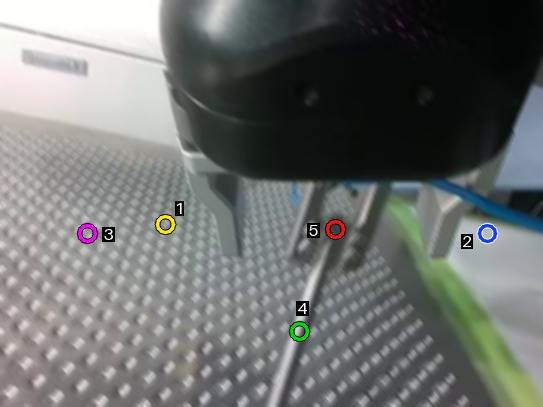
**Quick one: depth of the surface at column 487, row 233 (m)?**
around 0.646m

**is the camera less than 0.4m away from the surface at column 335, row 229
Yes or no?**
yes

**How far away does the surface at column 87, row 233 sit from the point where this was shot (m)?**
around 0.396m

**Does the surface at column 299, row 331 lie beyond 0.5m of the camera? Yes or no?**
no

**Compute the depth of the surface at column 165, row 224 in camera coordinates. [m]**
around 0.442m

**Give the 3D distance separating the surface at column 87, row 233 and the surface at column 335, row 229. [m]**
around 0.256m

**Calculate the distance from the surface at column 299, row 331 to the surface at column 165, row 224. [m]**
around 0.251m

